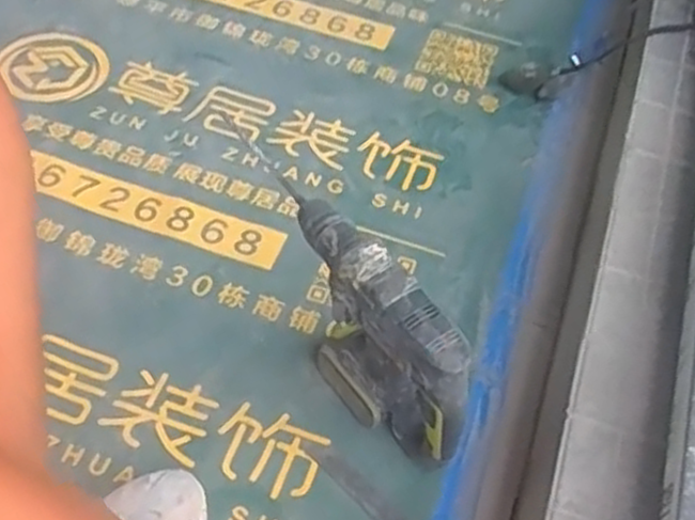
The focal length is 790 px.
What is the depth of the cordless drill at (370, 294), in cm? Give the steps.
Endpoints: (222, 115), (467, 396)
Real span ≈ 40.4 cm
Span in pixels = √((467 - 222)² + (396 - 115)²) = 373 px
Depth = focal length · real span / span in pixels = 790 · 40.4 / 373 = 85.6 cm
